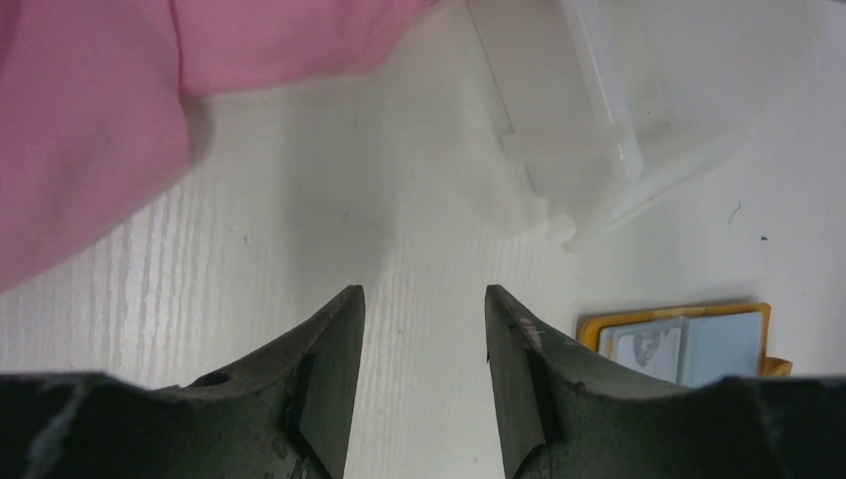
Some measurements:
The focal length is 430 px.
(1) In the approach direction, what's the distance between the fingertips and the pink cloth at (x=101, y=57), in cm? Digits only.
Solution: 5.4
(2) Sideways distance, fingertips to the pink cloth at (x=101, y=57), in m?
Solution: left 0.104
